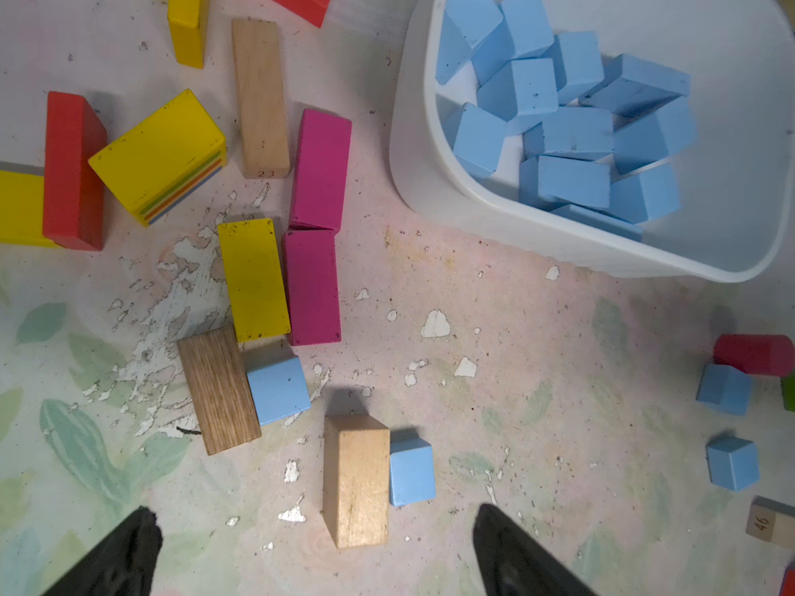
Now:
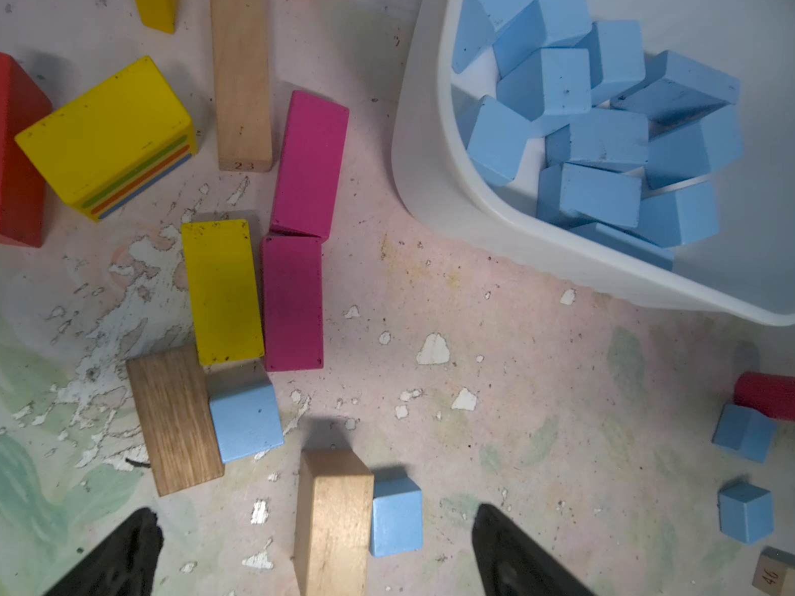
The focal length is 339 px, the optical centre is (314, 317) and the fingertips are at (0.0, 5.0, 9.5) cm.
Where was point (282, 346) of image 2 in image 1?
[305, 323]
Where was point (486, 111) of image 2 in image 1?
[467, 115]
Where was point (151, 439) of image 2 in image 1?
[199, 406]
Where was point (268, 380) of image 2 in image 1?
[294, 355]
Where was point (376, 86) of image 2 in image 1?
[373, 100]
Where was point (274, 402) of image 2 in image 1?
[301, 373]
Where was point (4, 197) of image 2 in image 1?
[80, 209]
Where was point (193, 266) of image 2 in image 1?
[229, 260]
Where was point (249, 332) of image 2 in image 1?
[277, 312]
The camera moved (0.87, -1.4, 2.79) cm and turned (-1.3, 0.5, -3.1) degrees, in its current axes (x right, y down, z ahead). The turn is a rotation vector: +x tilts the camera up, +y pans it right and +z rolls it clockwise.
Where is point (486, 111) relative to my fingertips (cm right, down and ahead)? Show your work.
Match in image 1: (467, 115)
Lens distortion: small
Without the rotation = (467, 115) rotated by (1.3, -0.5, 3.1) degrees = (477, 114)
Disparity in x = 477 − 486 = -9 px, too small to triangulate
Estimated depth ≈ 16.0 cm
Right of the camera ≈ 8.1 cm
Down from the camera ≈ -9.2 cm
Offset = (right, down, depth) − fingertips = (8.1, -9.2, 16.0) − (0.0, 5.0, 9.5) = (8.1, -14.2, 6.5) cm
Would closing now pinch that exact spot? no
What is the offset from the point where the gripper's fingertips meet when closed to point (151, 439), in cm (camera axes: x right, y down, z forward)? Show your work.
Match in image 1: (199, 406)
Lens distortion: small
Without the rotation = (199, 406) rotated by (1.3, -0.5, 3.1) degrees = (192, 392)
Disparity in y = 392 − 439 = -47 px
Pixels from centre = 392 − 317 = 75 px
Depth = (focal length × move down − pixels from centre × move ahead) ÷ disparity = (339 × (-1.4) − 75 × 2.79) ÷ (-47) = (-474.6 − 209.25) ÷ (-47) = -683.85 ÷ (-47) = 14.6 cm
Right of the camera ≈ -7.0 cm
Down from the camera ≈ 4.9 cm
Offset = (right, down, depth) − fingertips = (-7.0, 4.9, 14.6) − (0.0, 5.0, 9.5) = (-7.0, -0.1, 5.1) cm
Would closing now pinch that exact spot? no
